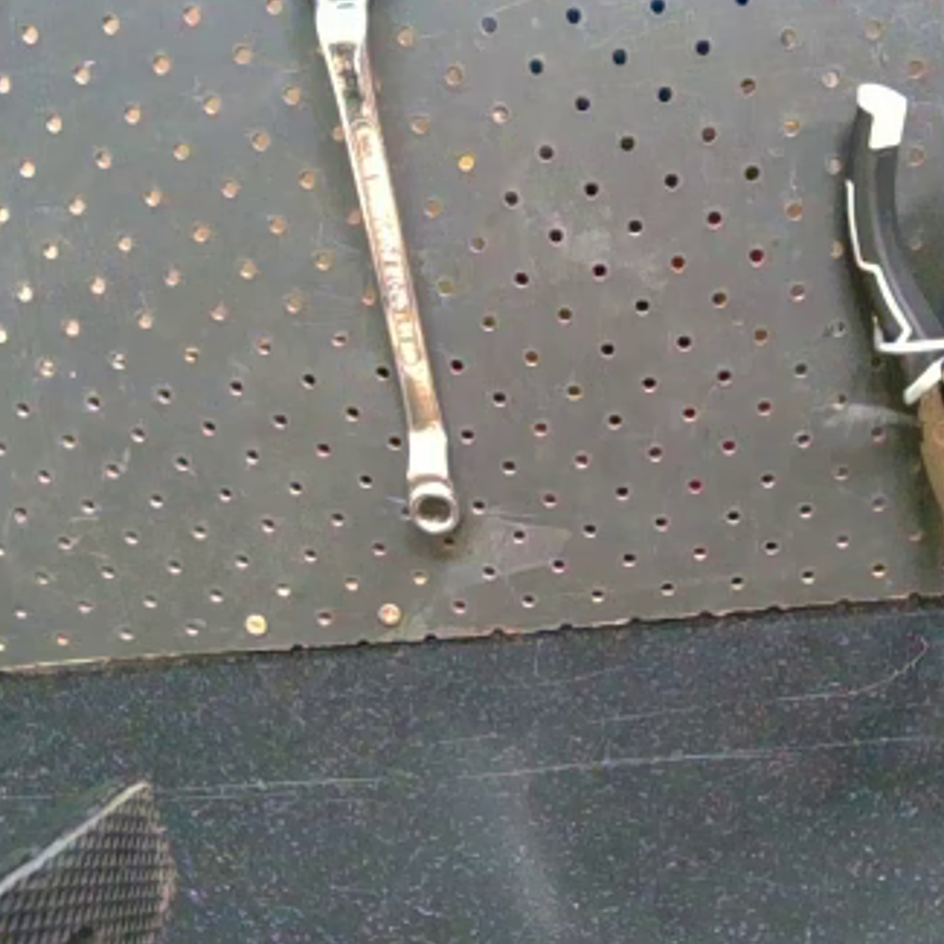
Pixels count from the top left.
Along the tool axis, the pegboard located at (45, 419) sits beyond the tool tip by 22.5 cm.
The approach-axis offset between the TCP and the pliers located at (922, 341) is 23.5 cm.
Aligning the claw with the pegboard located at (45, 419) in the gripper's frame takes 21.1 cm to the left and 5.4 cm down.
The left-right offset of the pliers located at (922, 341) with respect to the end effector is 9.3 cm to the right.
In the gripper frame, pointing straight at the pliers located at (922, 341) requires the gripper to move down.
